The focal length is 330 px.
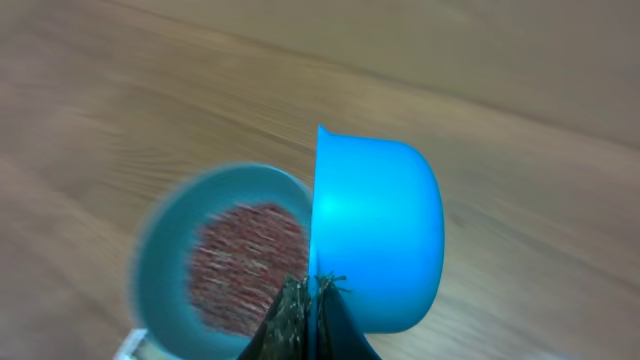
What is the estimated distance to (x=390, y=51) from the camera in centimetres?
44.4

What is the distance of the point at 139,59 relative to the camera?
23.11 inches

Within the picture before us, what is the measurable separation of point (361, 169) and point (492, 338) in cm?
27.9

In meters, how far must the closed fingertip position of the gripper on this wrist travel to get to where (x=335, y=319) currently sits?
0.03

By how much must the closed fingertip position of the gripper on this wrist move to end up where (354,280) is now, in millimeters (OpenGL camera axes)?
(11, 4, -2)

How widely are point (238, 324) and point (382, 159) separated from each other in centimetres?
23.7

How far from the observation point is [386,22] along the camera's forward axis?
16.22 inches

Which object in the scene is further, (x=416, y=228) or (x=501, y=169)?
(x=501, y=169)

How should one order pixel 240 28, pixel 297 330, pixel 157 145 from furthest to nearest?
pixel 240 28 > pixel 157 145 > pixel 297 330

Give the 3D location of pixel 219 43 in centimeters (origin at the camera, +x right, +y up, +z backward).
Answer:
(-17.5, 24.1, -57.7)

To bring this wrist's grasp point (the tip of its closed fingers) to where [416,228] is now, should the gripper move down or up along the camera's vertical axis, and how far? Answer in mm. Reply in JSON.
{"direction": "up", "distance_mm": 19}

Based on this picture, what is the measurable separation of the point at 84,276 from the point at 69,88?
374 millimetres

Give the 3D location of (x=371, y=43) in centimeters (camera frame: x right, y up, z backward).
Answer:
(7.6, 18.8, -45.0)

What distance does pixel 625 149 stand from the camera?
370mm

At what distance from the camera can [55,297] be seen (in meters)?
0.37

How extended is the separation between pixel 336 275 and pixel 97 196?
1.501 feet

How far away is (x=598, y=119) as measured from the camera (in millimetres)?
369

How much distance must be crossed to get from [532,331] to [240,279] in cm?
27.0

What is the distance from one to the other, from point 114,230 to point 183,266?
15.7 cm

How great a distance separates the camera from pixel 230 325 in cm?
28.6

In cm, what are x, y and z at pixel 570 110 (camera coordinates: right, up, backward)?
(29.8, 8.0, -37.8)

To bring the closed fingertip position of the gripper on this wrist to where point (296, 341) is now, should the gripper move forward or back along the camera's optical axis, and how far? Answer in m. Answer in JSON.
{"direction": "back", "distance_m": 0.035}

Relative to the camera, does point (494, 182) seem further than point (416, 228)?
Yes

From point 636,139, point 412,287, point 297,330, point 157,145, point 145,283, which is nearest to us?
point 297,330

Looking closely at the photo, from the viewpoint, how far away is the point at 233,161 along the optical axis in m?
0.44

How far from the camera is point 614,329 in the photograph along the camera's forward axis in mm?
285
